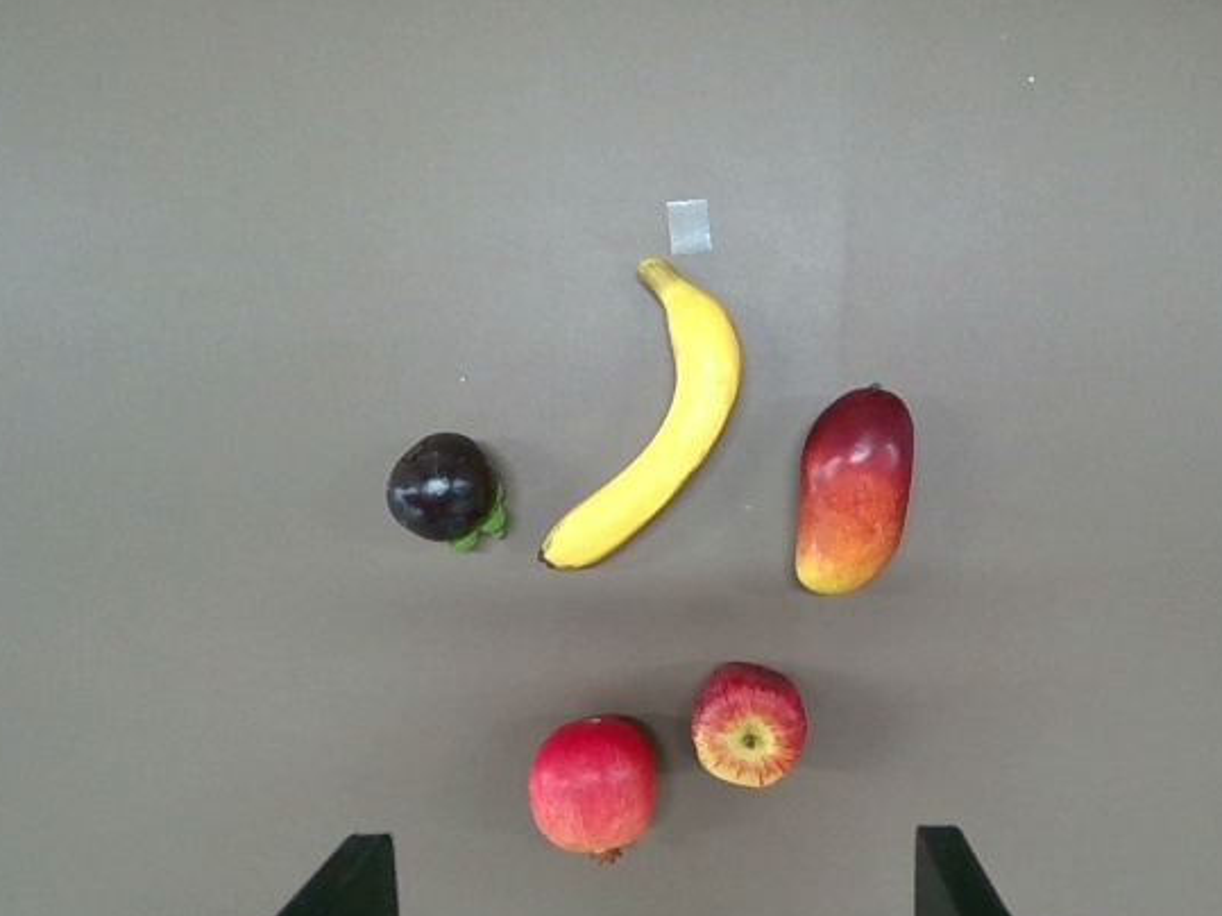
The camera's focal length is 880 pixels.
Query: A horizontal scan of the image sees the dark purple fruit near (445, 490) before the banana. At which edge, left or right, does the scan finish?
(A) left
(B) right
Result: (B)
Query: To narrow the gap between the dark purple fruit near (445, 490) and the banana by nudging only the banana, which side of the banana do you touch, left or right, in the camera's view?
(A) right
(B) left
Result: (A)
